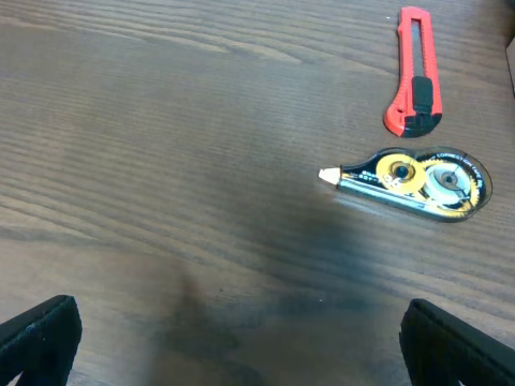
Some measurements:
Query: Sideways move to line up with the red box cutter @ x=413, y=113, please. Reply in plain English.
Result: To be in line with the red box cutter @ x=413, y=113, the fingertips should slide 12cm to the right.
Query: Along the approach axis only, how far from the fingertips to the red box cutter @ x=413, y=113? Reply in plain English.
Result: The approach depth from the fingertips to the red box cutter @ x=413, y=113 is about 18cm.
